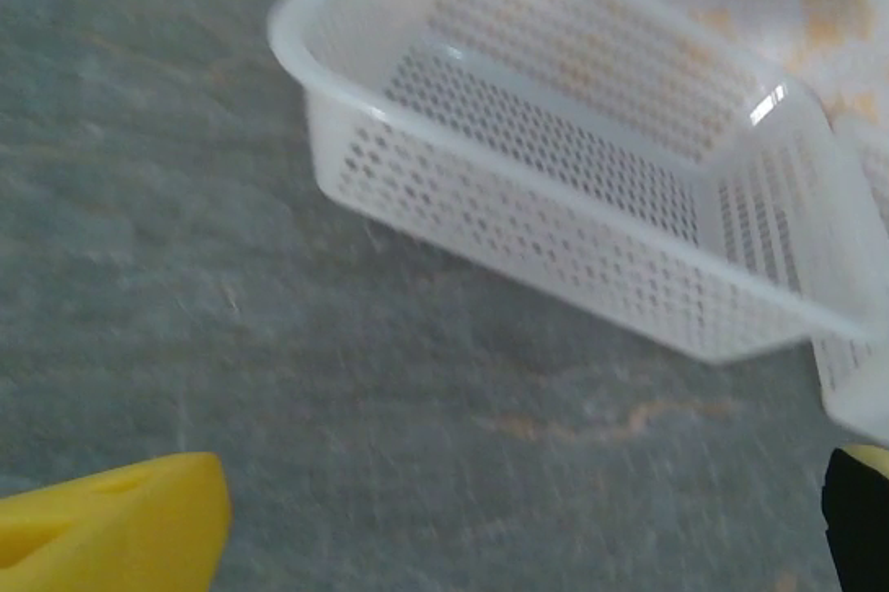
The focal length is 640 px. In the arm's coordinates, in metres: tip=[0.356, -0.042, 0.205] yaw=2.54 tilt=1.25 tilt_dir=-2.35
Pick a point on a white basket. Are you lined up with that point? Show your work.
White basket: pixel (513, 108)
Going straight down, the gripper lands: below the image
Error right in the image ≈ 0.081 m
Error up in the image ≈ 0.373 m
Image right, in the arm's axes = (cos(yaw), sin(yaw)) = (cos(2.54), sin(2.54)) = (-0.824, 0.566)
Image up, in the arm's axes = (-sin(yaw), cos(yaw)) = (-0.566, -0.824)
Move = error right × image right + error up × image up = 0.081 × (-0.824, 0.566) + 0.373 × (-0.566, -0.824) = (-0.278, -0.262) m
New position = tip + move = (0.356, -0.042) + (-0.278, -0.262) = (0.078, -0.304) m
Length of the move = √((-0.278)² + (-0.262)²) = 0.382 m
Lined up (within 0.02 m)? 0.382 ≥ 0.02, so no
